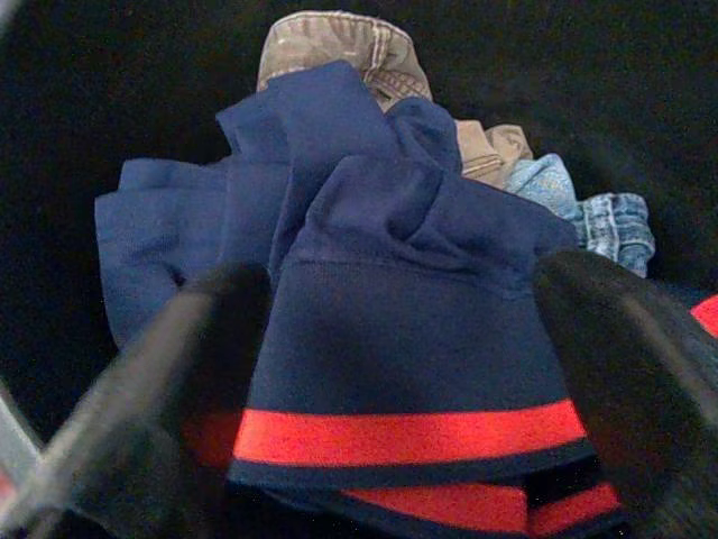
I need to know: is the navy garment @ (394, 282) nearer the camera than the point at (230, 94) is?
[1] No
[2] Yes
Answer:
2
